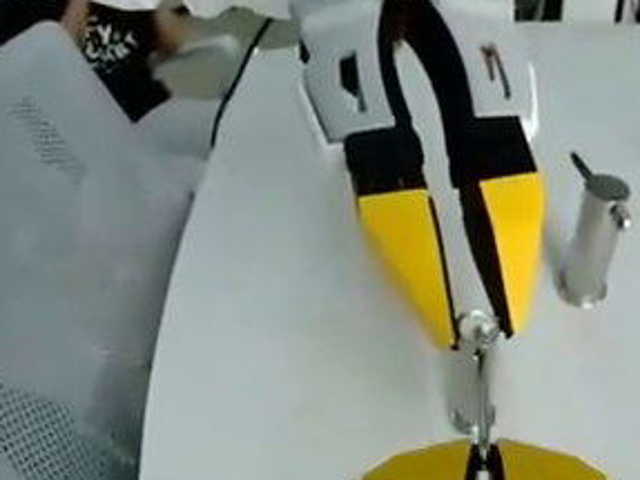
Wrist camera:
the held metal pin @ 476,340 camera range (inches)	5.2
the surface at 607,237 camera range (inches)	6.6
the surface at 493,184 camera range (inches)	5.2
